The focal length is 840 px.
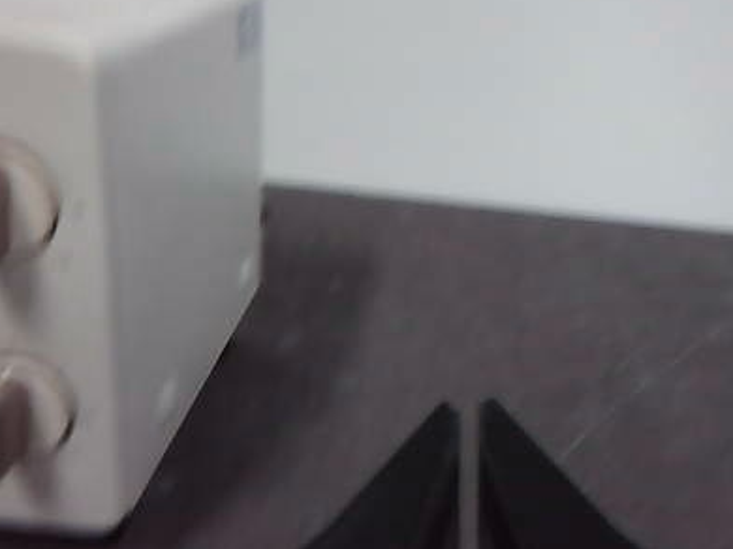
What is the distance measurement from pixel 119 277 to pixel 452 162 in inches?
19.07

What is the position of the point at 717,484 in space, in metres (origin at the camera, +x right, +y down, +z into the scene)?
(0.175, 0.105, 0.414)

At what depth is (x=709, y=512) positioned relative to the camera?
0.395 meters

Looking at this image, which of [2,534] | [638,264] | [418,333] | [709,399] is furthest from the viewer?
[638,264]

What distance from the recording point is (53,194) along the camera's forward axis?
263 millimetres

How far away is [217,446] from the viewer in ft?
1.378

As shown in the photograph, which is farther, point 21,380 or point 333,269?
point 333,269

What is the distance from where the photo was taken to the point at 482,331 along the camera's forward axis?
1.776ft

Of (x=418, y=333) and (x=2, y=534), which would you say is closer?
(x=2, y=534)

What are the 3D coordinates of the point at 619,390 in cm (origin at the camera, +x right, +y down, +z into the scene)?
(14.7, 6.8, 48.7)

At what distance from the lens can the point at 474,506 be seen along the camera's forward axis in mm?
388

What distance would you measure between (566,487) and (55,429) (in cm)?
24.0

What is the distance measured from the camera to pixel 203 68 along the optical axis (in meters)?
0.333

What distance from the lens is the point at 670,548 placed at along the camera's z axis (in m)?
0.372

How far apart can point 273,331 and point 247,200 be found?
11.8 centimetres

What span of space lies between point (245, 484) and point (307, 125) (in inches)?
15.75

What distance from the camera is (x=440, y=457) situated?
0.334 ft

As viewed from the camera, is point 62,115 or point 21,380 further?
point 21,380

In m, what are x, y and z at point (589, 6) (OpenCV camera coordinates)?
(0.177, -0.214, 0.652)

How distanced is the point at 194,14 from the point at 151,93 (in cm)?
5.2

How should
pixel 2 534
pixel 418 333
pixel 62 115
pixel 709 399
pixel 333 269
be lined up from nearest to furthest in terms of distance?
pixel 62 115 → pixel 2 534 → pixel 709 399 → pixel 418 333 → pixel 333 269

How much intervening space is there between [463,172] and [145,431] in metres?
0.462

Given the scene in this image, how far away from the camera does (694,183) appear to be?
2.336 feet
